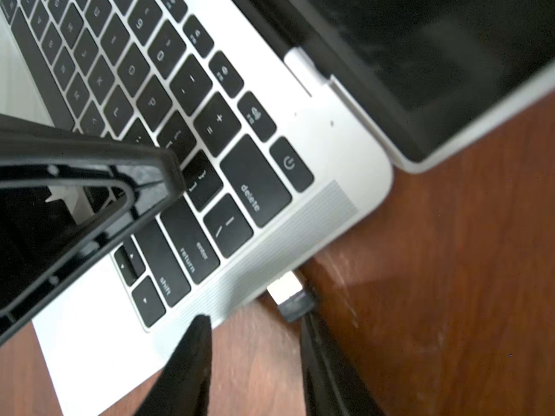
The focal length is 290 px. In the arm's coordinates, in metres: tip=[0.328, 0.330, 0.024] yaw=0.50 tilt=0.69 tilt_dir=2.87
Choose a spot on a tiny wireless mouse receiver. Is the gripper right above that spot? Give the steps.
Tiny wireless mouse receiver: at (290, 293)
Going straight down, the gripper lands at: (280, 319)
Gap right in the image ~ 0.006 m
Gap up in the image ~ 0.013 m
Image right, in the arm's axes = (cos(yaw), sin(yaw)) = (cos(0.50), sin(0.50)) = (0.878, 0.479)
Image up, in the arm's axes = (-sin(yaw), cos(yaw)) = (-0.479, 0.878)
Move = gap right * image right + gap up * image up = 0.006 * (0.878, 0.479) + 0.013 * (-0.479, 0.878) = (-0.001, 0.014) m
New position = tip + move = (0.328, 0.330) + (-0.001, 0.014) = (0.327, 0.344) m
Distance to move = sqrt((-0.001)**2 + 0.014**2) = 0.014 m
Lined up (within 0.02 m)? 0.014 < 0.02, so yes
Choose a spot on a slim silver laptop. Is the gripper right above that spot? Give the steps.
Slim silver laptop: at (334, 124)
Going straight down, the gripper lands at: (280, 319)
Gap right in the image ~ 0.021 m
Gap up in the image ~ 0.064 m
Image right, in the arm's axes = (cos(yaw), sin(yaw)) = (cos(0.50), sin(0.50)) = (0.878, 0.479)
Image up, in the arm's axes = (-sin(yaw), cos(yaw)) = (-0.479, 0.878)
Move = gap right * image right + gap up * image up = 0.021 * (0.878, 0.479) + 0.064 * (-0.479, 0.878) = (-0.012, 0.066) m
New position = tip + move = (0.328, 0.330) + (-0.012, 0.066) = (0.316, 0.396) m
Distance to move = sqrt((-0.012)**2 + 0.066**2) = 0.067 m
Lined up (within 0.02 m)? 0.067 >= 0.02, so no
